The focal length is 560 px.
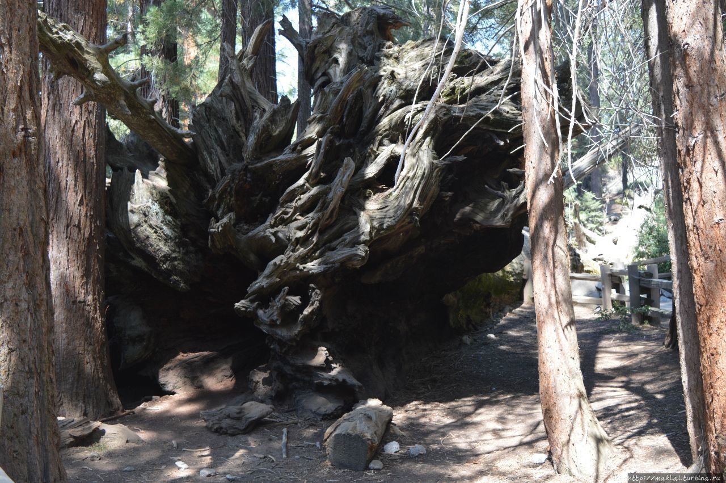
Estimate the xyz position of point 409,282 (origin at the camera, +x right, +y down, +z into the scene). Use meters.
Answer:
(0.65, 0.57, 7.86)

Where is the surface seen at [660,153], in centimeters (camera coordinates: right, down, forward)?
(270, -80, 509)

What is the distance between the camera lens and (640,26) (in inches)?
306

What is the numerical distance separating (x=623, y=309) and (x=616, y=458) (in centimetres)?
652

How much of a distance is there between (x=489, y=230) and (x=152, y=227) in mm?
4481

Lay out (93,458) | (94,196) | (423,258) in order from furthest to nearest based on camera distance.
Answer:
(423,258), (94,196), (93,458)

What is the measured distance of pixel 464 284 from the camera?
29.0 ft

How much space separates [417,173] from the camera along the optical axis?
249 inches

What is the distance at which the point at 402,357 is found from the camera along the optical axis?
8273 millimetres

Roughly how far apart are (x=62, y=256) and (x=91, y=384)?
1.46 metres

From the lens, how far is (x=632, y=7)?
5.92 m

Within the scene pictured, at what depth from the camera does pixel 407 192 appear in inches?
248

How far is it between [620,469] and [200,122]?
6.03 m

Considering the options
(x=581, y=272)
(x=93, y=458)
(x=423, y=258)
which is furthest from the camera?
(x=581, y=272)

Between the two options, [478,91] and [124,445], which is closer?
[124,445]

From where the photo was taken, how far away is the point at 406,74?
6.94 meters

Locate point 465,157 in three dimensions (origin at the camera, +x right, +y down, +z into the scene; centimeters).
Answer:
(124, -101, 674)

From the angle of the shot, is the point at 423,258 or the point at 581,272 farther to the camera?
the point at 581,272

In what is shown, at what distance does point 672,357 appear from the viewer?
7277mm

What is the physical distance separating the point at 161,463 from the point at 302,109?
8003mm

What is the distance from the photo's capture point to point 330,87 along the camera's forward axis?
6844 mm

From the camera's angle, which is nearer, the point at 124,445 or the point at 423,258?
the point at 124,445

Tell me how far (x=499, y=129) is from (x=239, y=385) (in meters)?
4.78
